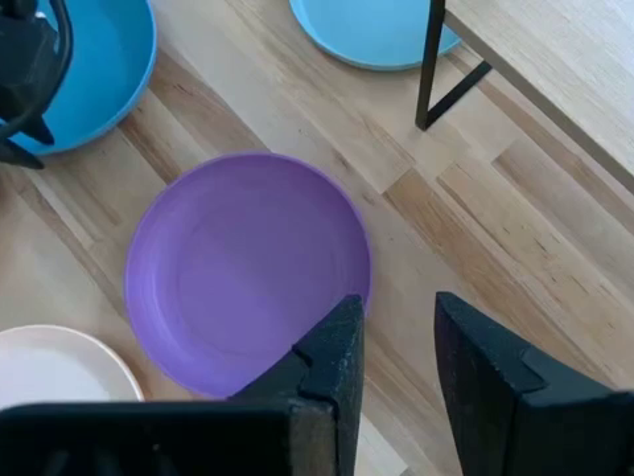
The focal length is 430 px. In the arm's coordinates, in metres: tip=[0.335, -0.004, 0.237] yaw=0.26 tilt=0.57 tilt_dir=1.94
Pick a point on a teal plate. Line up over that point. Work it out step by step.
Teal plate: pixel (365, 27)
Going straight down, the gripper lands at: (392, 324)
Gap right in the picture ≈ -0.024 m
Gap up in the picture ≈ 0.272 m
Picture right, in the arm's axes = (cos(yaw), sin(yaw)) = (cos(0.26), sin(0.26)) = (0.966, 0.257)
Picture up, in the arm's axes = (-sin(yaw), cos(yaw)) = (-0.257, 0.966)
Move = gap right × picture right + gap up × picture up = -0.024 × (0.966, 0.257) + 0.272 × (-0.257, 0.966) = (-0.093, 0.257) m
Target = tip + move = (0.335, -0.004) + (-0.093, 0.257) = (0.242, 0.253) m
Distance to move = √((-0.093)² + 0.257²) = 0.273 m
Already lined up (within 0.02 m)? 0.273 ≥ 0.02, so no
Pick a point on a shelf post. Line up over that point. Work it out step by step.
Shelf post: pixel (431, 66)
Going straight down, the gripper lands at: (392, 324)
Gap right in the picture ≈ 0.027 m
Gap up in the picture ≈ 0.172 m
Picture right, in the arm's axes = (cos(yaw), sin(yaw)) = (cos(0.26), sin(0.26)) = (0.966, 0.257)
Picture up, in the arm's axes = (-sin(yaw), cos(yaw)) = (-0.257, 0.966)
Move = gap right × picture right + gap up × picture up = 0.027 × (0.966, 0.257) + 0.172 × (-0.257, 0.966) = (-0.018, 0.173) m
Target = tip + move = (0.335, -0.004) + (-0.018, 0.173) = (0.317, 0.169) m
Distance to move = √((-0.018)² + 0.173²) = 0.174 m
Already lined up (within 0.02 m)? 0.174 ≥ 0.02, so no
